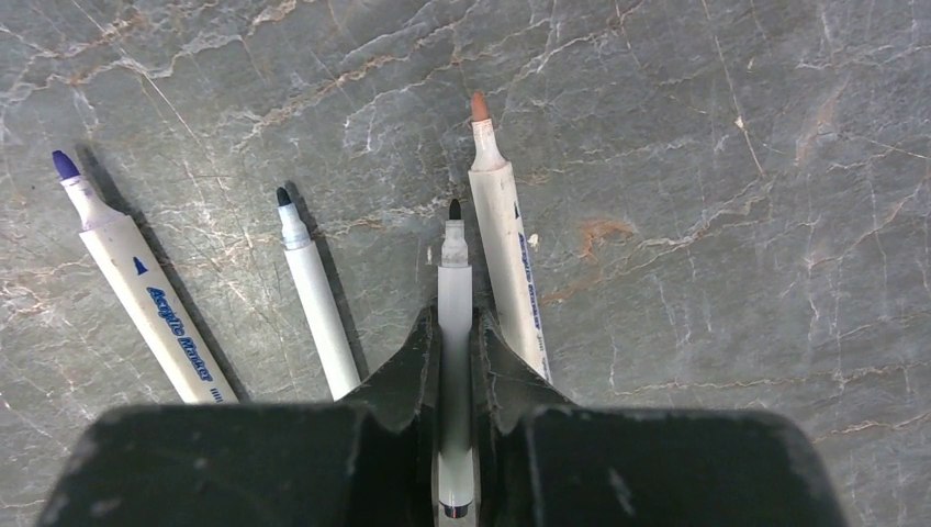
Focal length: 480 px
Measured left/right from the fingertips, the white pen @ [111, 236] sits 9cm to the left.
